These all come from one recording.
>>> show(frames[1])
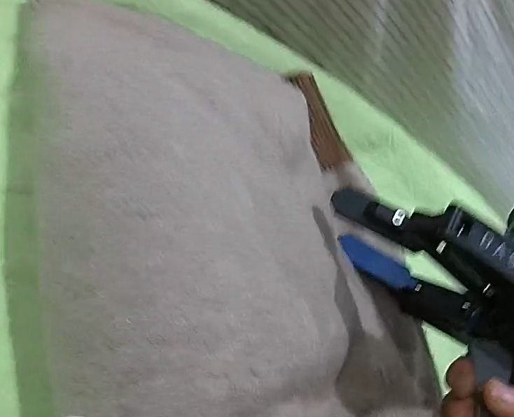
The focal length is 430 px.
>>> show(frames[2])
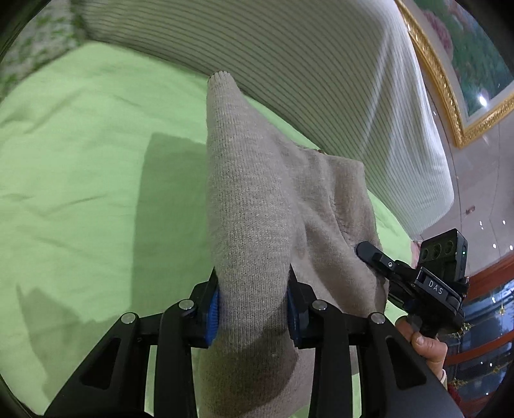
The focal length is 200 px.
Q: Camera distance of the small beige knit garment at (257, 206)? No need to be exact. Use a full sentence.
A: The camera is separated from the small beige knit garment at (257, 206) by 11cm.
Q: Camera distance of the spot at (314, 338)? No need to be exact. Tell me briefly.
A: The spot at (314, 338) lies at roughly 6cm from the camera.
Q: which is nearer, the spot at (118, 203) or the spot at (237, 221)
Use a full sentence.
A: In this photo, of the spot at (118, 203) and the spot at (237, 221), the one closer to the camera is the spot at (237, 221).
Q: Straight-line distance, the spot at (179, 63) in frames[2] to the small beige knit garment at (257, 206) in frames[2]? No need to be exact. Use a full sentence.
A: The vector from the spot at (179, 63) in frames[2] to the small beige knit garment at (257, 206) in frames[2] has a length of 32cm.
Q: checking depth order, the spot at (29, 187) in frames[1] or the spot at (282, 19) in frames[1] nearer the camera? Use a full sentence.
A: Of the spot at (282, 19) in frames[1] and the spot at (29, 187) in frames[1], the one nearer the lens is the spot at (29, 187) in frames[1].
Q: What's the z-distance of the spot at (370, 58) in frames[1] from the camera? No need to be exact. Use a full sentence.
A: The spot at (370, 58) in frames[1] lies at roughly 39cm from the camera.
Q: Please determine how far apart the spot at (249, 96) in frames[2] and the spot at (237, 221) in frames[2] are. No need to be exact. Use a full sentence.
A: The real-world distance between the spot at (249, 96) in frames[2] and the spot at (237, 221) in frames[2] is approximately 30cm.
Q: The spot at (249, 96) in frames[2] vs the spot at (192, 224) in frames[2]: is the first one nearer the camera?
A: no
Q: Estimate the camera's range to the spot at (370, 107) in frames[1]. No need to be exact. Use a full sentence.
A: The spot at (370, 107) in frames[1] lies at roughly 43cm from the camera.
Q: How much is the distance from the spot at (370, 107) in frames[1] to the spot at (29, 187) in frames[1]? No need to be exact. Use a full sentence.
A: Between the spot at (370, 107) in frames[1] and the spot at (29, 187) in frames[1], the distance is 34cm.
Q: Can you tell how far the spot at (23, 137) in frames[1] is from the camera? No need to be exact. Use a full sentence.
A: The estimated depth of the spot at (23, 137) in frames[1] from the camera is 19cm.
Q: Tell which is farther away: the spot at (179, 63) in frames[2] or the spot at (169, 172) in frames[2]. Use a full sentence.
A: For the spot at (179, 63) in frames[2] versus the spot at (169, 172) in frames[2], the deeper object is the spot at (179, 63) in frames[2].
